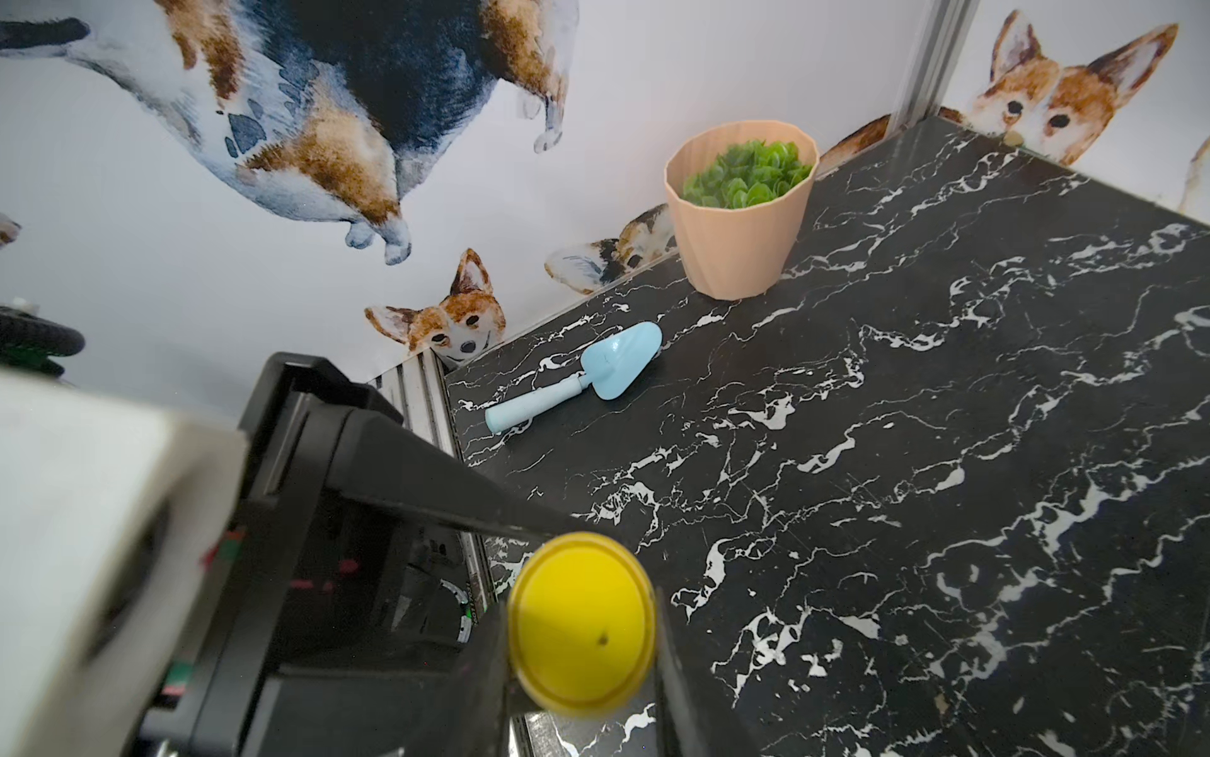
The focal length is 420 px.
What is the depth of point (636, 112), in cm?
44.3
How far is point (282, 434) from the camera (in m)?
0.106
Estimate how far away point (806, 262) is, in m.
0.457
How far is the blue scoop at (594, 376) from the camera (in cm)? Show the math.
Real span ≈ 17.0 cm
Endpoints: (516, 425), (661, 335)
Span in the image = √((661 - 516)² + (425 - 335)²) = 171 px
Distance = focal length · real span / span in the image = 420 · 17.0 / 171 = 41.8 cm
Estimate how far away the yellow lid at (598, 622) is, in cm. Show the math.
Real span ≈ 3.0 cm
Endpoints: (508, 626), (654, 621)
Span in the image = √((654 - 508)² + (626 - 621)²) = 146 px
Distance = focal length · real span / span in the image = 420 · 3.0 / 146 = 8.6 cm
